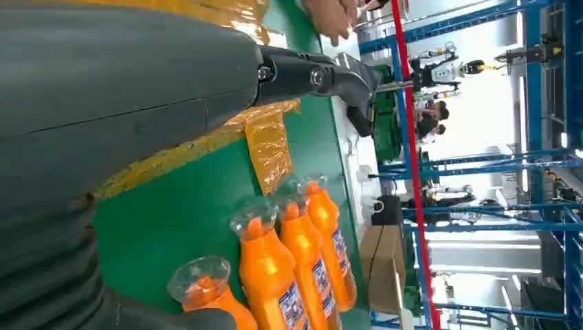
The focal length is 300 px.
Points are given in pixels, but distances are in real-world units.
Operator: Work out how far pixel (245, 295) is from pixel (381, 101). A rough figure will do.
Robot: They're about 2.08 meters apart.
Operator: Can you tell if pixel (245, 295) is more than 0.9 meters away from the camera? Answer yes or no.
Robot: No.
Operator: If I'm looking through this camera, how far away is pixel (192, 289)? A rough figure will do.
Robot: Its depth is about 0.28 meters.
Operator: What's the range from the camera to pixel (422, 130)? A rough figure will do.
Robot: Depth: 3.85 meters.
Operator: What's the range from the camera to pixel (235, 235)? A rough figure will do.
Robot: The depth is 0.39 meters.
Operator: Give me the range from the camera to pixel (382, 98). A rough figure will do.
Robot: It's about 2.21 meters away.
